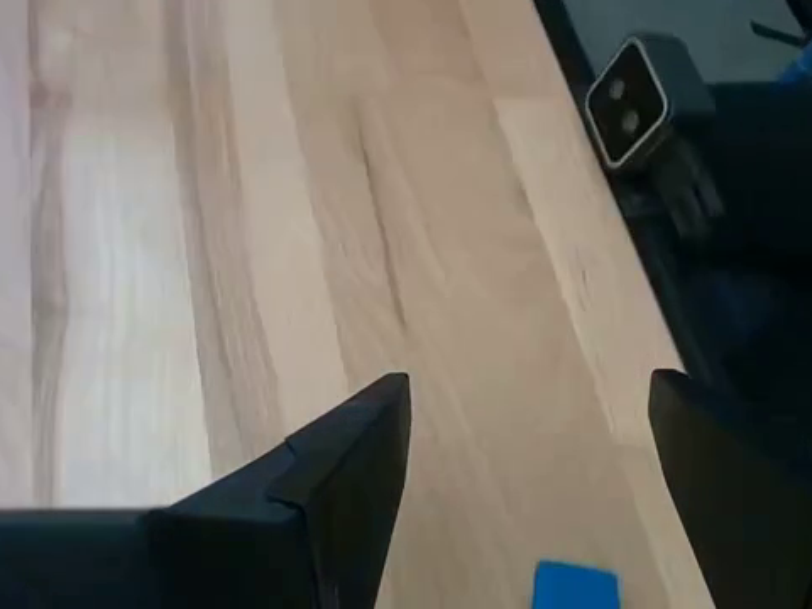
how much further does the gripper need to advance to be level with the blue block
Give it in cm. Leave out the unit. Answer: 4.4
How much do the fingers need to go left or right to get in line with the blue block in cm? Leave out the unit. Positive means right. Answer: 2.3
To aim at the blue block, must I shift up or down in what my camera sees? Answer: down
